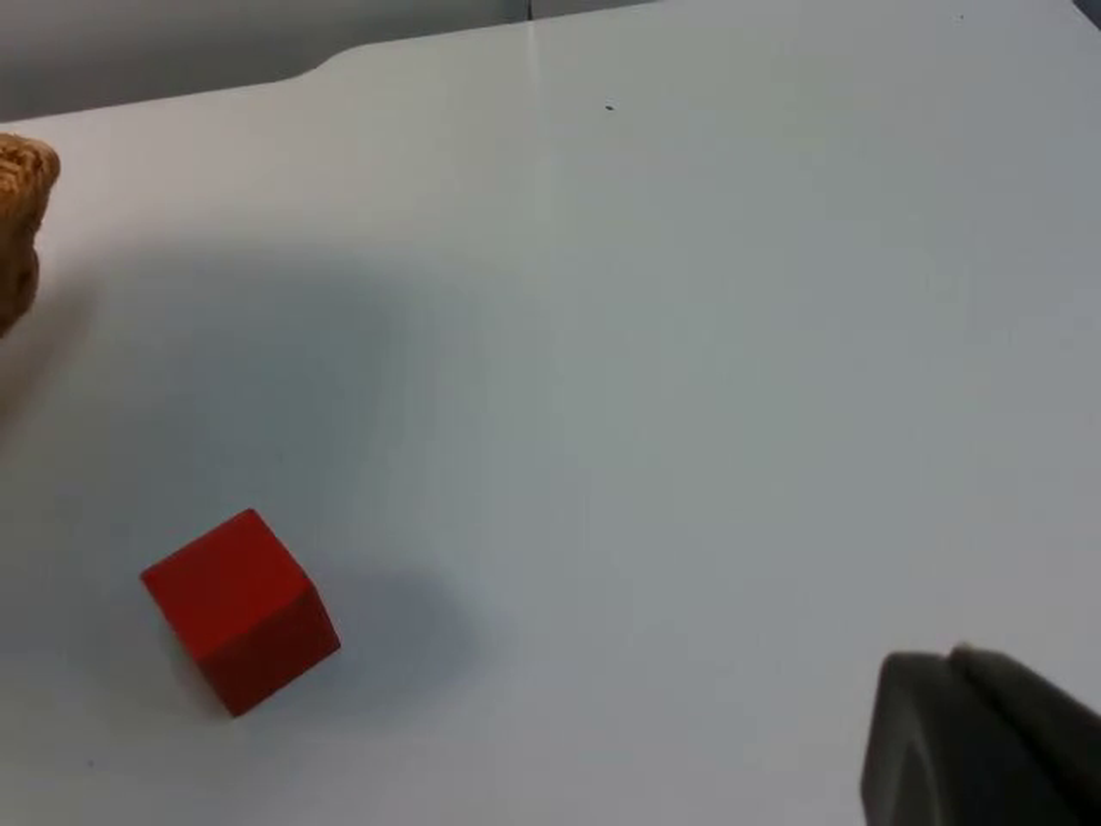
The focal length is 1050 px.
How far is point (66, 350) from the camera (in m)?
0.564
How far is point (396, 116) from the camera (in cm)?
68.1
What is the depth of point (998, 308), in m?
0.539
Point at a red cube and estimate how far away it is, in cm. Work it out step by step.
Location: (234, 594)
Endpoints: (198, 541), (291, 679)
Apparent span = sqrt((291 - 198)^2 + (679 - 541)^2) = 166 px
Actual span ≈ 6.8 cm
Depth = focal length * actual span / apparent span = 1050 * 6.8 / 166 = 43.0 cm
